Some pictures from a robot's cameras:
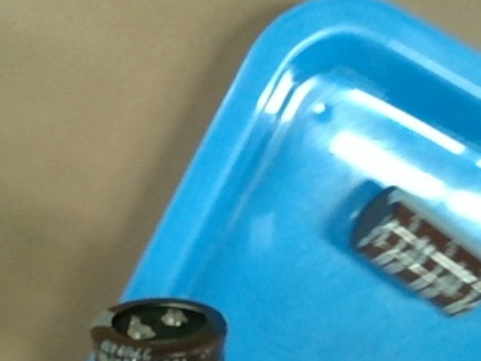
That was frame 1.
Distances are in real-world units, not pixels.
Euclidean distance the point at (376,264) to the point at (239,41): 0.098 meters
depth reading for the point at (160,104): 0.237 meters
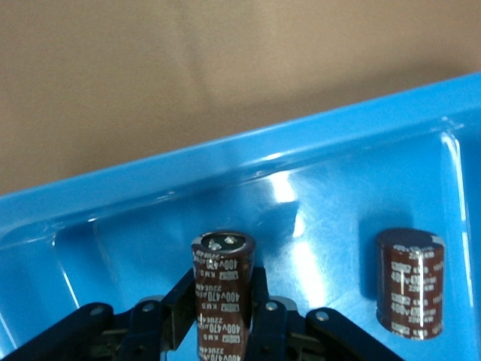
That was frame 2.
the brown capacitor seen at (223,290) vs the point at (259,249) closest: The brown capacitor seen at (223,290)
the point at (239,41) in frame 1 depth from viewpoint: 0.238 meters
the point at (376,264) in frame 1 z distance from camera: 0.231 meters
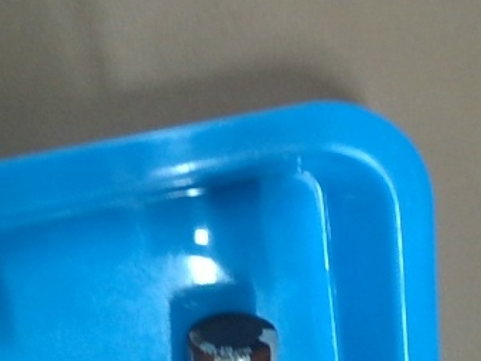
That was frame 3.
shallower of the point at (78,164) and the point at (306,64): The point at (78,164)
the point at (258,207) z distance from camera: 0.185 meters
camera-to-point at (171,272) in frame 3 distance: 0.182 meters
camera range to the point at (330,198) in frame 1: 0.246 meters
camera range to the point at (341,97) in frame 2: 0.143 meters
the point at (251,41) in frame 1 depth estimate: 0.238 meters
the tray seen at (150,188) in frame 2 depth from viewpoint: 0.114 meters
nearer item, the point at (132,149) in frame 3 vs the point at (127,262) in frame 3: The point at (132,149) in frame 3
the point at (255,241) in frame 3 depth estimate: 0.187 meters
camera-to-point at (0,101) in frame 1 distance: 0.231 meters
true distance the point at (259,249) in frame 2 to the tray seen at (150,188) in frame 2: 0.069 meters
